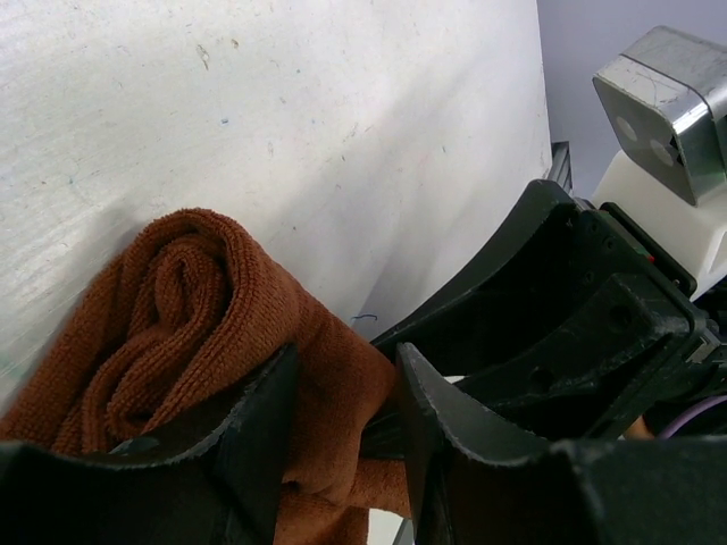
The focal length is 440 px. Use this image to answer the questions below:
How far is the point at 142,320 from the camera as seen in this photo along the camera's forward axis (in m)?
0.112

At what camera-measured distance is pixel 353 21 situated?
0.202 meters

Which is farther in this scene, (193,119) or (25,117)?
(193,119)

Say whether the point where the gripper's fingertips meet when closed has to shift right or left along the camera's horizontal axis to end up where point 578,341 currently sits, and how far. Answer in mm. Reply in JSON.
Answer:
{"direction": "right", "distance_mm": 74}

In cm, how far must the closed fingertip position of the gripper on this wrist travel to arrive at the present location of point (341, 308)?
5.8

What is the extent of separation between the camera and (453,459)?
0.205ft

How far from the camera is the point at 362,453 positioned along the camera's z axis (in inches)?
6.72

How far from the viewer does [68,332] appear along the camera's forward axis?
0.353 feet

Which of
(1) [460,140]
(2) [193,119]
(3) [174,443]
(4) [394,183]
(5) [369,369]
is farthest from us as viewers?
(1) [460,140]

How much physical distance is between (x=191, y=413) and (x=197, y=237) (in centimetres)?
4.7

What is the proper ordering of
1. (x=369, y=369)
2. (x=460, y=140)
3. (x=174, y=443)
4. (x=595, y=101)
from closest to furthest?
1. (x=174, y=443)
2. (x=369, y=369)
3. (x=460, y=140)
4. (x=595, y=101)

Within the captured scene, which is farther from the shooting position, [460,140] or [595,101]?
[595,101]

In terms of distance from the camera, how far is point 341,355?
14.8 cm

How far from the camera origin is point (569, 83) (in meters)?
0.567

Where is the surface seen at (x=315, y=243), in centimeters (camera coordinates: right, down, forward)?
(-2.4, -1.4, 18.7)

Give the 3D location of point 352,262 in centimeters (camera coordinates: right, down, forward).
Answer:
(-0.9, -0.6, 21.1)

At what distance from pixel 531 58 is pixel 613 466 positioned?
515 mm

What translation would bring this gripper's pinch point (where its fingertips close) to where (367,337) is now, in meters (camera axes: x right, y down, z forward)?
(0.006, 0.007, 0.076)

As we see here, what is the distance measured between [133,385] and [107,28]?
0.091m

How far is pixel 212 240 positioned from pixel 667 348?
129 mm

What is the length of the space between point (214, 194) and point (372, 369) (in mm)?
81

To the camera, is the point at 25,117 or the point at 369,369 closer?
the point at 25,117

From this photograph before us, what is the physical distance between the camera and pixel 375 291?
0.229 metres

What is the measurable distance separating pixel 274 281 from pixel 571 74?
58.3 centimetres

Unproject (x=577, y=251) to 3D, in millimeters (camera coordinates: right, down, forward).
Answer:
(78, -9, 166)

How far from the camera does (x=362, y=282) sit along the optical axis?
22.0 cm

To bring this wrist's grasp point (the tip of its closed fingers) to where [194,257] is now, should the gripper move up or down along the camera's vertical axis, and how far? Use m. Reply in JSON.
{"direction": "up", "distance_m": 0.029}
